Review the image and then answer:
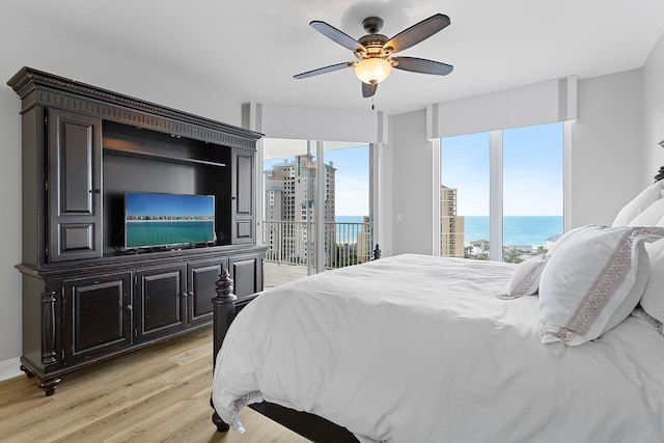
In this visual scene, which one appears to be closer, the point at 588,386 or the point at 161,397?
the point at 588,386

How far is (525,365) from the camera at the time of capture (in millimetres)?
1075

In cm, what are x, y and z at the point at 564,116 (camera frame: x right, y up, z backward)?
(235, 106, -359)

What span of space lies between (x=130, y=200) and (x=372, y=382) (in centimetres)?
256

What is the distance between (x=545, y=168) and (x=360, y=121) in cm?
221

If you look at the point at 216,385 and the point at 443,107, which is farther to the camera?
the point at 443,107

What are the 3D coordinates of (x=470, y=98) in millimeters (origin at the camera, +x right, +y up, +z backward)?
(1599, 1425, -4102)

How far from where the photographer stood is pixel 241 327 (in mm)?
1651

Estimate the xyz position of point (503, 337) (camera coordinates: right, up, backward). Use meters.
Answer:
(0.56, -0.38, -1.15)

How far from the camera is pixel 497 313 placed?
1318 millimetres

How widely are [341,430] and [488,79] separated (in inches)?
137

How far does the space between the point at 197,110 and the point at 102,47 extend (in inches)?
40.7

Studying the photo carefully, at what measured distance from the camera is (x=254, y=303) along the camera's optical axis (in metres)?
1.67

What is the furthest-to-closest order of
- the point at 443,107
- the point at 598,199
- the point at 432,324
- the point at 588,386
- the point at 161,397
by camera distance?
1. the point at 443,107
2. the point at 598,199
3. the point at 161,397
4. the point at 432,324
5. the point at 588,386

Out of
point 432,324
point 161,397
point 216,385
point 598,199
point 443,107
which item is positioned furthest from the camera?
point 443,107

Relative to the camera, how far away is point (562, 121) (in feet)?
12.0

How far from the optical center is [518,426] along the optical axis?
1.05m

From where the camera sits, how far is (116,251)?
2.95 m

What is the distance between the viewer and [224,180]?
3.76 m

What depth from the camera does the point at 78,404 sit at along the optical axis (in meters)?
2.14

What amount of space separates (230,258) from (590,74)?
12.9 feet

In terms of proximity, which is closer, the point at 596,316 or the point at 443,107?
the point at 596,316

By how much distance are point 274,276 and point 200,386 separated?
102 inches
